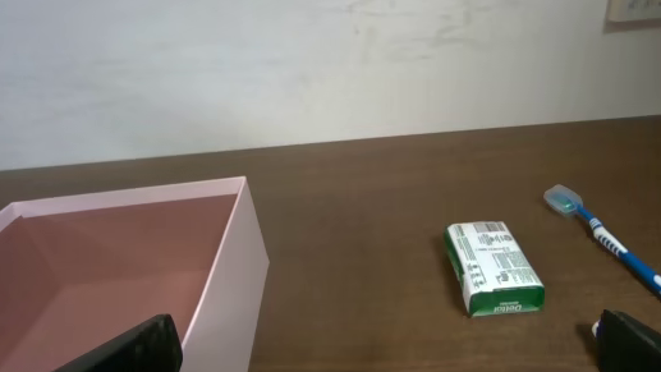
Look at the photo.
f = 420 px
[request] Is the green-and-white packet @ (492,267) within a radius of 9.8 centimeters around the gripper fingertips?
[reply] Nope
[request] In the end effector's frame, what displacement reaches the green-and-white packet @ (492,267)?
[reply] Right by 8.8 centimeters, down by 11.9 centimeters, forward by 19.3 centimeters
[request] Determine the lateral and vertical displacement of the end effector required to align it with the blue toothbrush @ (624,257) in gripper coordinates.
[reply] Right by 20.6 centimeters, down by 12.8 centimeters
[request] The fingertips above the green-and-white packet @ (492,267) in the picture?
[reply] Nope
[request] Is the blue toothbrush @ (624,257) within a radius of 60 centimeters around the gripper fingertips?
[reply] Yep
